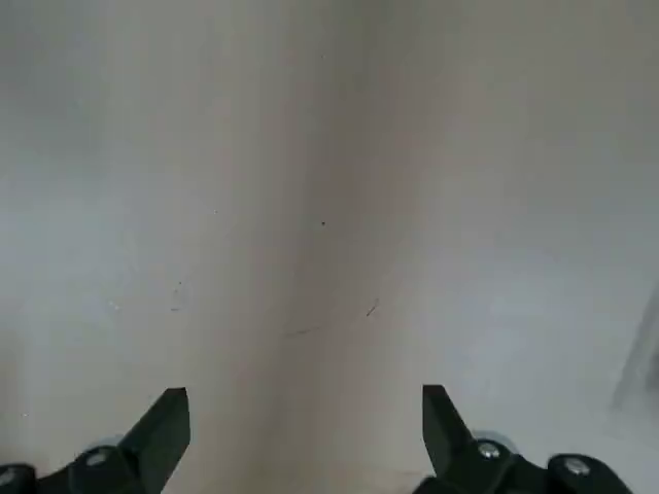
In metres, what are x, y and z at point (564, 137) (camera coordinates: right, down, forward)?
(0.216, -0.103, 0.365)

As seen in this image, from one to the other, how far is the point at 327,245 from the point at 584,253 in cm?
24.9

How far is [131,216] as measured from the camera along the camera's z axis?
1.256 feet

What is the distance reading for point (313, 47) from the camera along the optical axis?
35.4 centimetres

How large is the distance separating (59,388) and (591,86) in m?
0.601

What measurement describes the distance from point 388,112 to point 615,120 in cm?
20.8

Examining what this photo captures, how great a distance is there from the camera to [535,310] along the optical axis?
39.5 centimetres

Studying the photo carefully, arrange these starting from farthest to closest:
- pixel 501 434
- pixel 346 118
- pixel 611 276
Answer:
pixel 501 434, pixel 611 276, pixel 346 118

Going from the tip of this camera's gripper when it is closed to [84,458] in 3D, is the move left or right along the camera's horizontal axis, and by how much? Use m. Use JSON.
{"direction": "left", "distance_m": 0.051}

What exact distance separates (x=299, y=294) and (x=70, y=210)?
235mm

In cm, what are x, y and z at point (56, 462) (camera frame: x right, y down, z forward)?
(-30.0, 23.4, 43.2)

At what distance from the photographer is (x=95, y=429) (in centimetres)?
42.5

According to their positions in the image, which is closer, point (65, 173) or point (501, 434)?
point (65, 173)

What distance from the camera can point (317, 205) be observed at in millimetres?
379

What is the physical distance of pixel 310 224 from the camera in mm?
382

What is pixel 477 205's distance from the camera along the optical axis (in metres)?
0.377

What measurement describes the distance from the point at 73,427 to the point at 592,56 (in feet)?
2.068

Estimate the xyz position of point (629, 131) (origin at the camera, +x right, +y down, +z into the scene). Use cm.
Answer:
(27.4, -10.8, 36.3)

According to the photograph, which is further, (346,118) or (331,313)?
(331,313)

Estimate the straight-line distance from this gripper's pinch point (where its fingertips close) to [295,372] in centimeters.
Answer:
26.6

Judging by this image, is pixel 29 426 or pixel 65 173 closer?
pixel 65 173

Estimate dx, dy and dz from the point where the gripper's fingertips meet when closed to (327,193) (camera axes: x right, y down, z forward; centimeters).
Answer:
(0.6, -10.6, 22.1)

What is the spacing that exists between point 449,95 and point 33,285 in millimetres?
444

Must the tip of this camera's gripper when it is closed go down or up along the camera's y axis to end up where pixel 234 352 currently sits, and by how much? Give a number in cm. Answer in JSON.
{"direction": "down", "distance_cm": 5.2}

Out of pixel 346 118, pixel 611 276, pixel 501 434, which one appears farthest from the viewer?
pixel 501 434

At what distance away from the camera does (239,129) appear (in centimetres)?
36.7

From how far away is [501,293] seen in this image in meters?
0.393
